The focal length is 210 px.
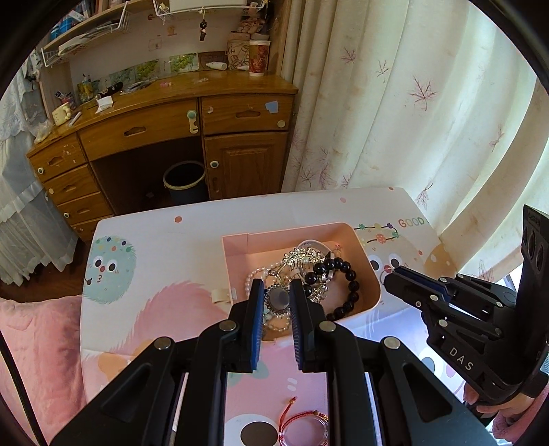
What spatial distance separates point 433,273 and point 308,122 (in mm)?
585

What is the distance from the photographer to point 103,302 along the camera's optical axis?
0.708 ft

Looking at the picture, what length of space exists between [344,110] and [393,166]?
0.607 ft

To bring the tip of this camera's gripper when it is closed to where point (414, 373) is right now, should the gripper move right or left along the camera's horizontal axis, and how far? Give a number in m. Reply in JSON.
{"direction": "right", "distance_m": 0.049}

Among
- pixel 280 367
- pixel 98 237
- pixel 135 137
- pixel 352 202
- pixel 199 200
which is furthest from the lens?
pixel 199 200

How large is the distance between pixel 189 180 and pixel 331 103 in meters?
0.85

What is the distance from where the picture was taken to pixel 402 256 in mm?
318

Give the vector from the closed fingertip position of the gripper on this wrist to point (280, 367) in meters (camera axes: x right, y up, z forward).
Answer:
(0.008, -0.119, 0.076)

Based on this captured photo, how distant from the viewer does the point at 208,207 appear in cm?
33.7

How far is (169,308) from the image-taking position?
0.760 feet

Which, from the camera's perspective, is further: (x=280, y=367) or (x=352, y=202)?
(x=352, y=202)

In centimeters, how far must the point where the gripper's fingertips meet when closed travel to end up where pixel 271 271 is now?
12.2

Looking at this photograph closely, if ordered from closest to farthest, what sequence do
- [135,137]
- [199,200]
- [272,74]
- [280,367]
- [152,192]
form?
[280,367]
[135,137]
[272,74]
[199,200]
[152,192]

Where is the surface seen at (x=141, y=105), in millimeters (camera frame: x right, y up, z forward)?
(-431, 417, 497)

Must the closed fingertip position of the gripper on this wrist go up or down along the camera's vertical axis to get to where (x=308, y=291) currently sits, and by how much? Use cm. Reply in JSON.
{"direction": "down", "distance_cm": 3.1}

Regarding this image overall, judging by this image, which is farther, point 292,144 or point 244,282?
point 292,144

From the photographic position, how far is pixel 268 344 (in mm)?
218

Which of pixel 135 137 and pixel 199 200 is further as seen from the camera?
pixel 199 200

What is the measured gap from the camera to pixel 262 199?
35.9 cm

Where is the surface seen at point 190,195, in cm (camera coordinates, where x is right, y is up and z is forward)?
(-41.6, 19.0, 99.6)

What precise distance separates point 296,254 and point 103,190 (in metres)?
0.92

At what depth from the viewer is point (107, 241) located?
27.3 centimetres

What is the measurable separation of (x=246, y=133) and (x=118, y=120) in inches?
19.05

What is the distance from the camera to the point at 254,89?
0.59 meters

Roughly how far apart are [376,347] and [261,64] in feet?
3.14

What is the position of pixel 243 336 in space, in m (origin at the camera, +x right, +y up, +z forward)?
(-0.012, -0.040, 0.075)

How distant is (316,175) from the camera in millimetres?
692
